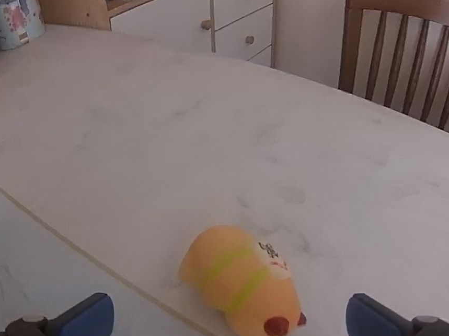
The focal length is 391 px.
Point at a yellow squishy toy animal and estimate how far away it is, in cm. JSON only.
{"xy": [243, 286], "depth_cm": 20.1}
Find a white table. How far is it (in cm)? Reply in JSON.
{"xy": [188, 122], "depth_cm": 37.5}
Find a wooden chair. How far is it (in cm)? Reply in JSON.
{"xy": [439, 1], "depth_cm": 69.8}
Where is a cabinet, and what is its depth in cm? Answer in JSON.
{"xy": [209, 2], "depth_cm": 77.0}
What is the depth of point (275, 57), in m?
1.129
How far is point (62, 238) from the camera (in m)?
0.279
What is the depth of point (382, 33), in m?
0.816
